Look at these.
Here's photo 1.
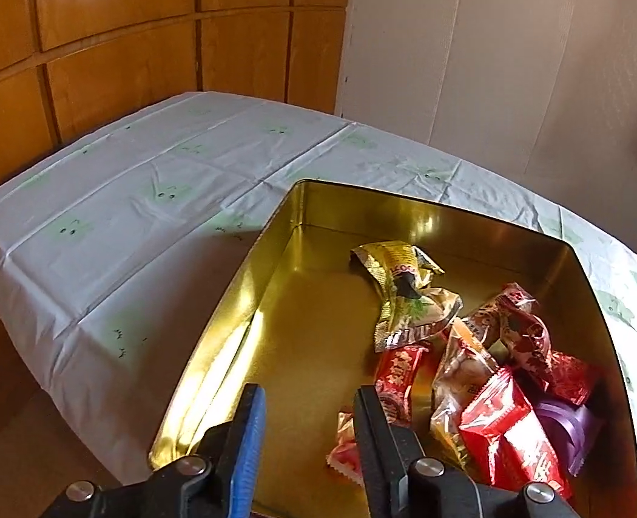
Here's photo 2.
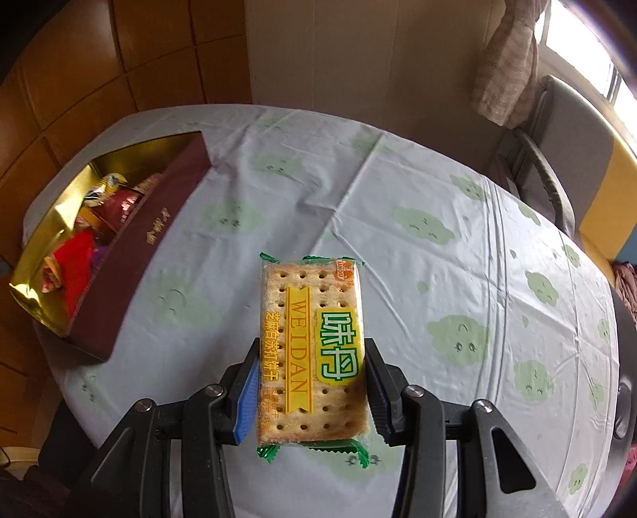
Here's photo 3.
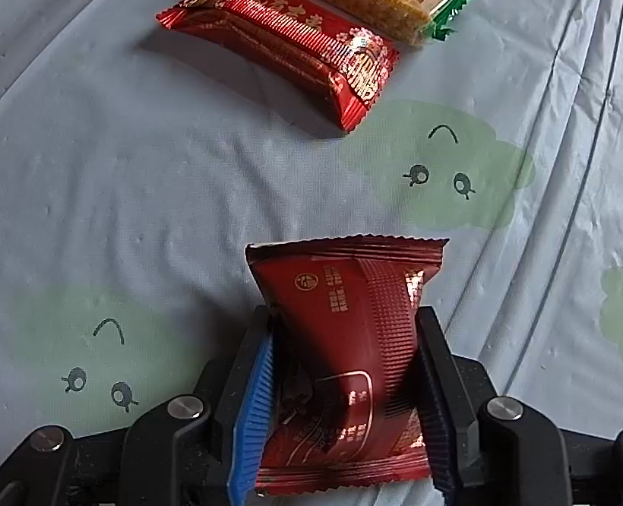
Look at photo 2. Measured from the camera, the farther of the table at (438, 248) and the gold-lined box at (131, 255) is the table.
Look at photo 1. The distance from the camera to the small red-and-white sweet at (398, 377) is two hundred fifteen millimetres.
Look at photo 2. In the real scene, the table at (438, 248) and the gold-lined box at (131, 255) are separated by two hundred eighty-six millimetres, point to point.
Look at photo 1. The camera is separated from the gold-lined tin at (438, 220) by three hundred thirty-one millimetres.
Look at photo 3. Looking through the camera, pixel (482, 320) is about one hundred twenty-nine millimetres away.
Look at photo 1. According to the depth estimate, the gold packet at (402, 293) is two hundred fifty-two millimetres from the camera.
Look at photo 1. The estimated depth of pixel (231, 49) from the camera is eight hundred forty-one millimetres.
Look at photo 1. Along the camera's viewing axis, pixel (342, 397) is two hundred twenty-nine millimetres out.
